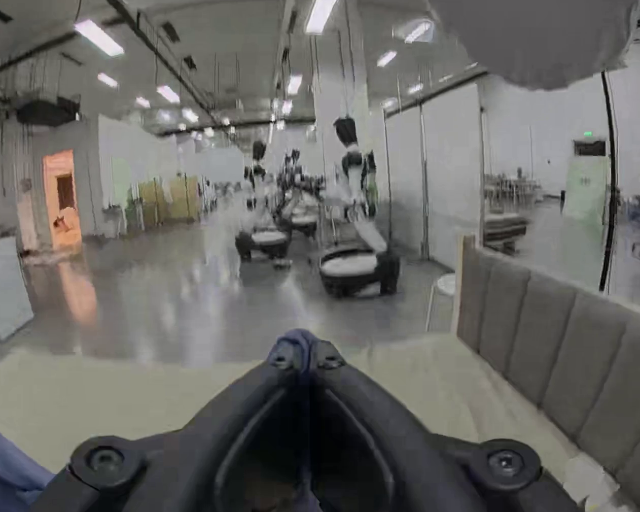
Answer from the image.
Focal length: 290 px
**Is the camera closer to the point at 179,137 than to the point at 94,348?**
no

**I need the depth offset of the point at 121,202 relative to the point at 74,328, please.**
4.06 metres

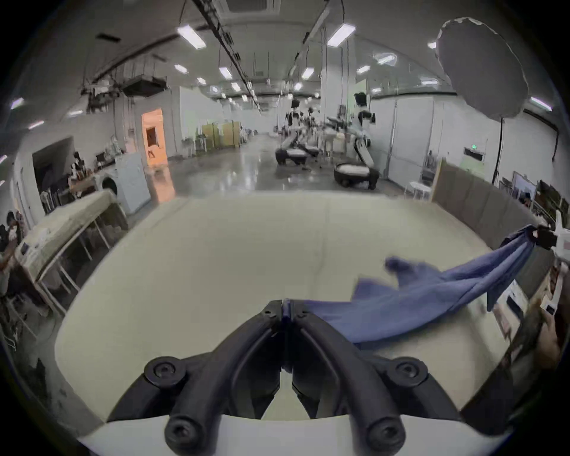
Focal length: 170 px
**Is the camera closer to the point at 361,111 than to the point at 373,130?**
yes

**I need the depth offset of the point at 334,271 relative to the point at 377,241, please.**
-0.12 metres

